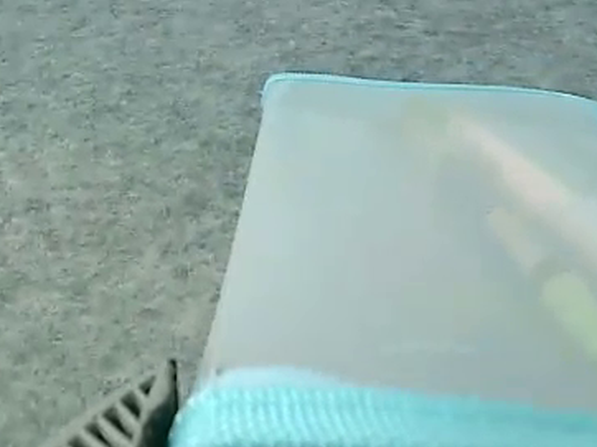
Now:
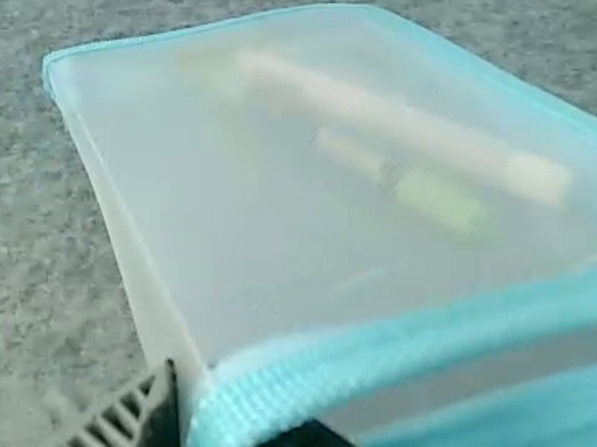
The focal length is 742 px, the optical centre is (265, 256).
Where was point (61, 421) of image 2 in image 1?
hidden
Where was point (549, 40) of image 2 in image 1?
out of view
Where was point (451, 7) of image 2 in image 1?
out of view
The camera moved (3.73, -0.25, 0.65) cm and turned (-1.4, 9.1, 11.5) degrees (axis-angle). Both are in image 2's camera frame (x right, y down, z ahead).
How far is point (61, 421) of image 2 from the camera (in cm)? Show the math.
In image 1: hidden, so can't triangulate
Depth by eye ≈ 20.3 cm
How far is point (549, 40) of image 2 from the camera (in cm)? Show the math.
In image 1: out of view, so can't triangulate
Depth by eye ≈ 28.8 cm
